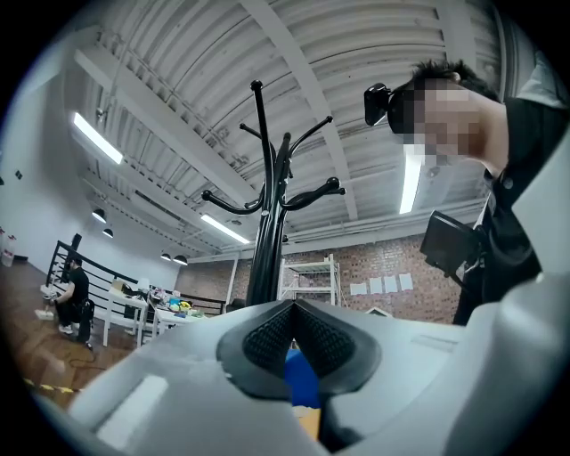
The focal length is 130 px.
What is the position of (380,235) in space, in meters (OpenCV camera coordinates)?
(1.848, 0.064, 2.461)

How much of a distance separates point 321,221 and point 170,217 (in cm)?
402.6

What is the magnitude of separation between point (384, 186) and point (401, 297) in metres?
1.979

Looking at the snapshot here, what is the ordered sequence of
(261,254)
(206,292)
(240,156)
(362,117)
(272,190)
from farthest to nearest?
(206,292)
(240,156)
(362,117)
(272,190)
(261,254)

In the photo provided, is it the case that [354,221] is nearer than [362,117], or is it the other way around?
[362,117]

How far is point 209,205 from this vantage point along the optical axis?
9.348ft

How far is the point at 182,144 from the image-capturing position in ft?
4.085

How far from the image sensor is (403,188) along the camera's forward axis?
4.251 feet

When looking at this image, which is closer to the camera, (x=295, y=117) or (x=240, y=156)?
(x=295, y=117)

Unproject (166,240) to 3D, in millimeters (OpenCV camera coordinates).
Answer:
(-4791, 295, 4086)

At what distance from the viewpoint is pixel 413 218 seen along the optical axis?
1.964m

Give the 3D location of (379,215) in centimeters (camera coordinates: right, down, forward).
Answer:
(197.9, -38.8, 265.7)

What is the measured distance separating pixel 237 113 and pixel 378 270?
3334 mm

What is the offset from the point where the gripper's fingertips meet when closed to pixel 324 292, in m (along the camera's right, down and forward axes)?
(0.672, 1.166, 2.426)

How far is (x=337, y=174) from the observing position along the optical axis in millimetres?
1715

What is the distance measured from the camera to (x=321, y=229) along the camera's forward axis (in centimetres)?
271.1

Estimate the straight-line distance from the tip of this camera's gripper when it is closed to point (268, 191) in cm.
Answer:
19.7

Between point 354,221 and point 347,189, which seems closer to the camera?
point 347,189

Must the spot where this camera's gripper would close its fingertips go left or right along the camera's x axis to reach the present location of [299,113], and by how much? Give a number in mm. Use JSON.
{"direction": "right", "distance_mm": 92}

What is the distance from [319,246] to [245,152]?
243.5 centimetres

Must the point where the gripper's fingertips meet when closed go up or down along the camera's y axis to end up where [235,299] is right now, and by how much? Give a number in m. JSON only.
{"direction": "down", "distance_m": 1.258}

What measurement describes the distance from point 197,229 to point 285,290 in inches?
124.60

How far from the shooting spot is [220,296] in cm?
385.1

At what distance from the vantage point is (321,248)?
306.1cm

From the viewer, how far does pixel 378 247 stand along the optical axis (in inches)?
95.86

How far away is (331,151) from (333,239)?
199.6cm

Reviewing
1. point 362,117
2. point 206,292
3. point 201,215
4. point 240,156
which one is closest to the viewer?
point 362,117
